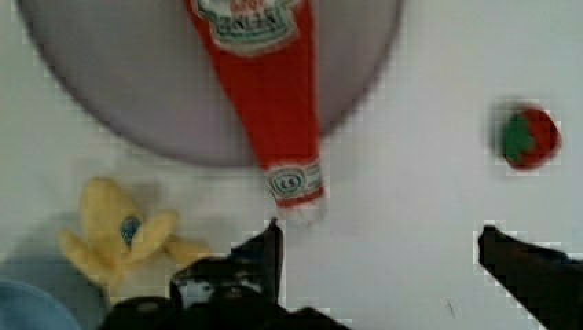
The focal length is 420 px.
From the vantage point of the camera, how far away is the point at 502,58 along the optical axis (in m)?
0.303

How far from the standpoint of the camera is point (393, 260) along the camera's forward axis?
0.924ft

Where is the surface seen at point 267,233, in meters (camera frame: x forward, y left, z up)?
(0.145, 0.010, -0.025)

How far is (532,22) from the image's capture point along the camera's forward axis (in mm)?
305

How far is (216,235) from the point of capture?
0.956 ft

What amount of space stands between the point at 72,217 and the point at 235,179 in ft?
0.384

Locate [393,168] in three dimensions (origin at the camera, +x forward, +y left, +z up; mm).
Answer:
(292, -66, -5)

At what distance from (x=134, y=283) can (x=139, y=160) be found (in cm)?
8.4

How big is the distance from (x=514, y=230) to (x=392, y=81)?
130 mm

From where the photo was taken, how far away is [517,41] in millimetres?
304

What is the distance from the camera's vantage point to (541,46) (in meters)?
0.303

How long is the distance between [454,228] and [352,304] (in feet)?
0.277

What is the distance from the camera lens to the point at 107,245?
0.888 feet

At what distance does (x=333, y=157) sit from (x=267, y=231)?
15.7cm

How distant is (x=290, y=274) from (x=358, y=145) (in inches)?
3.92

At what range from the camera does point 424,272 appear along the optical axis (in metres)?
0.280

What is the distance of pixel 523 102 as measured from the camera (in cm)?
29.7

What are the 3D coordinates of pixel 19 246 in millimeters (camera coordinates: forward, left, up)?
(295, 193, -60)
